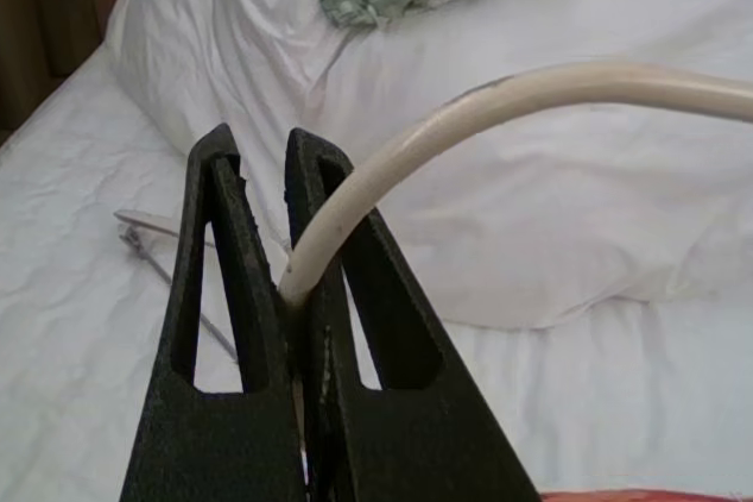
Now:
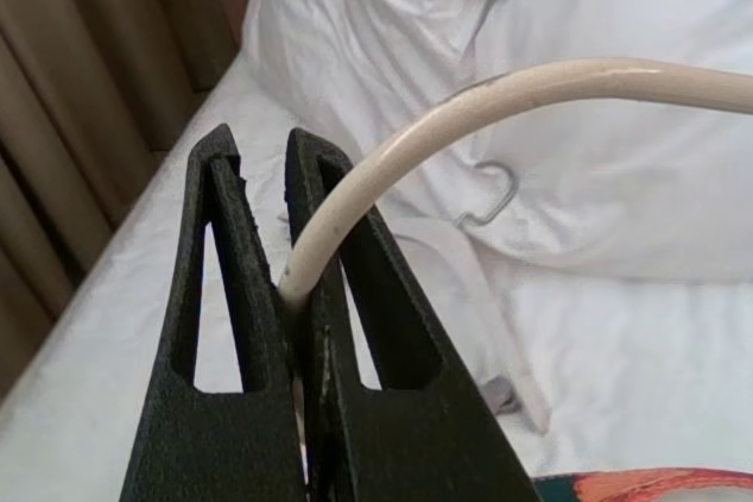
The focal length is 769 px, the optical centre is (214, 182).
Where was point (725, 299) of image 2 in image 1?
[505, 344]
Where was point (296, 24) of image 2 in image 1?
[162, 26]
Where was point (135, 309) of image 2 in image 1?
out of view
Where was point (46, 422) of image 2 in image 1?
out of view
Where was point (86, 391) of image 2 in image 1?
out of view
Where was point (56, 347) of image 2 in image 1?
out of view
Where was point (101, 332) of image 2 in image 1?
out of view
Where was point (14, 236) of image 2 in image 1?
out of view
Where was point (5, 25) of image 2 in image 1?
out of view
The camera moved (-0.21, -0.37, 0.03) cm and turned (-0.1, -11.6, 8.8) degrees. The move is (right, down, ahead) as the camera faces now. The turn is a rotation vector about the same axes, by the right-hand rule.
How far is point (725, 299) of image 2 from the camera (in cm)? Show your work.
Match in image 1: (505, 344)
Lens distortion: small
Corrected for the turn = (505, 344) rotated by (0.1, 11.6, -8.8) degrees = (725, 296)
Shift in y = 296 - 299 = -3 px, too small to triangulate
Depth ≈ 85.0 cm
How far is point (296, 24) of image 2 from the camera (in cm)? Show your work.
Match in image 1: (162, 26)
Lens distortion: small
Corrected for the turn = (162, 26) rotated by (0.1, 11.6, -8.8) degrees = (294, 22)
Shift in x = 294 - 296 = -2 px, too small to triangulate
Depth ≈ 120.9 cm
